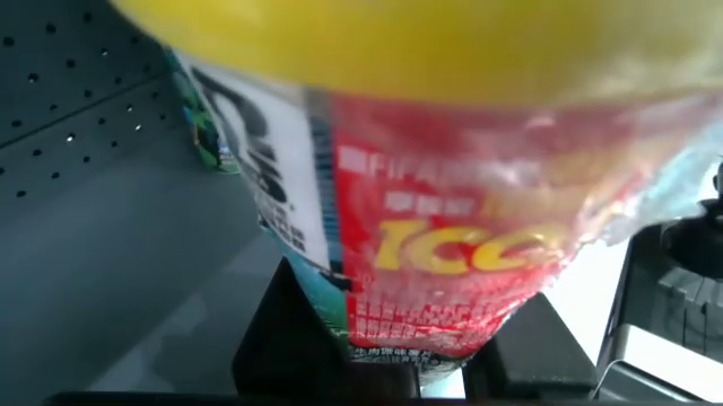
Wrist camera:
| depth order point (33, 361) vs point (76, 26) - farther | Point (76, 26). |
| closest to lens, point (599, 309) or point (705, 347) | Point (705, 347). |
| point (210, 206) observed depth | 31 cm. |
| camera range to point (159, 270) | 27 cm. |
| depth reading for point (92, 331) | 23 cm. |
| Euclidean distance point (76, 26) to point (210, 206) | 15 cm. |
